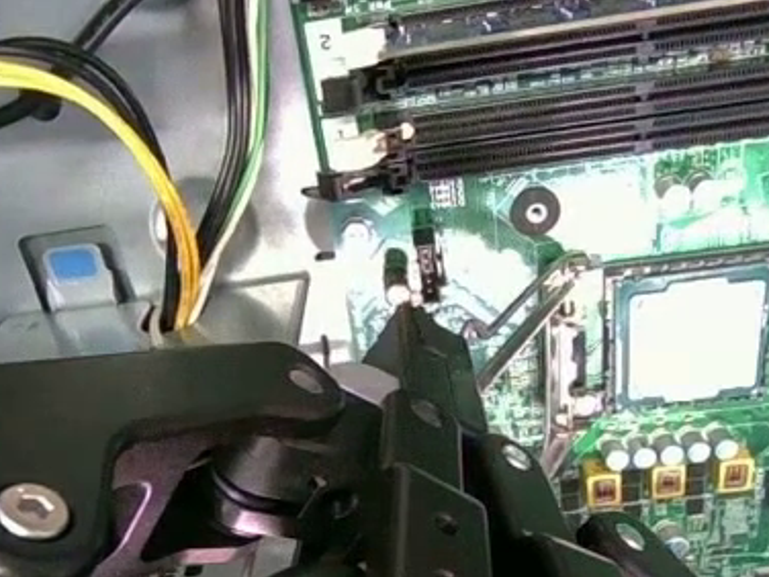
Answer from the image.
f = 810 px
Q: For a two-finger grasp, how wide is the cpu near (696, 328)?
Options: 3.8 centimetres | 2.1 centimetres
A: 3.8 centimetres
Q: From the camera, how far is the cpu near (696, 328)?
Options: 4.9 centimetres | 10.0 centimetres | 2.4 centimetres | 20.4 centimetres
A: 20.4 centimetres
